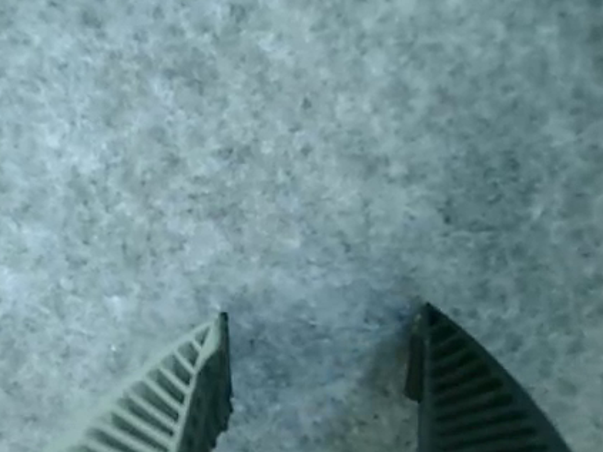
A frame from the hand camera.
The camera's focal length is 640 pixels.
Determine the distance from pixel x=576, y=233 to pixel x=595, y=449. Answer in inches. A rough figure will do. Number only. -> 2
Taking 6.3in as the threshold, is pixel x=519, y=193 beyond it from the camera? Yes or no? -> no
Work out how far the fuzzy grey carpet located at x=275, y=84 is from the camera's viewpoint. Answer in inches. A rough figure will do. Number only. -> 4
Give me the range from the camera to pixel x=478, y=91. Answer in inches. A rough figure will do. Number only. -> 4
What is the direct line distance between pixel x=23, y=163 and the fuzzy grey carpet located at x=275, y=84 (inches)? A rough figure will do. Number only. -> 2
